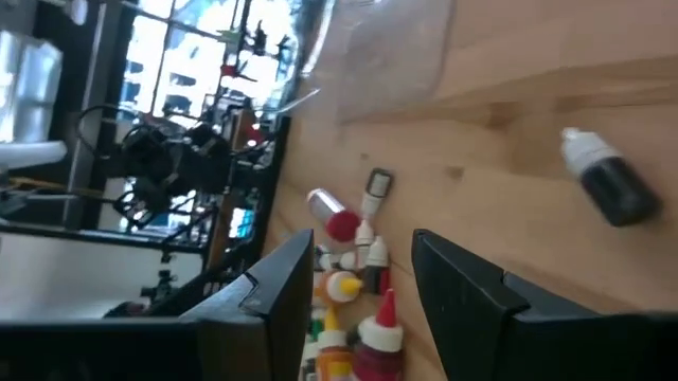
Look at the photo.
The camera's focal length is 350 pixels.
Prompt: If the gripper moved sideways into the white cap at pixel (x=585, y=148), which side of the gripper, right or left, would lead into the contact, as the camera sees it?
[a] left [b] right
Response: [b] right

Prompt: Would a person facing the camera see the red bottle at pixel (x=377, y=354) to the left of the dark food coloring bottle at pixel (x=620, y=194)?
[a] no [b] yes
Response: [a] no

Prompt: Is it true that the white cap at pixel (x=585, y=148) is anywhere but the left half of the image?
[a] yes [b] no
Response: [a] yes

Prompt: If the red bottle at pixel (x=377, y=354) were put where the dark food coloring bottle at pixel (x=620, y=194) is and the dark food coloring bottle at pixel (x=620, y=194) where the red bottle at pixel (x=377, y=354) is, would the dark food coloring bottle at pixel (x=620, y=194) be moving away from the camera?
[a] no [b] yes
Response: [b] yes

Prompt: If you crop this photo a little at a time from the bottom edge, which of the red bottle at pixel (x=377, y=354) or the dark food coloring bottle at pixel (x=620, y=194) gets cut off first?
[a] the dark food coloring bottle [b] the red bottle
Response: [b] the red bottle

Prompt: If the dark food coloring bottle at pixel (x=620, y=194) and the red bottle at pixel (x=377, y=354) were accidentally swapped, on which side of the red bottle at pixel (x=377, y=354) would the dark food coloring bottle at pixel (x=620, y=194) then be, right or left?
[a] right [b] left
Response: [b] left

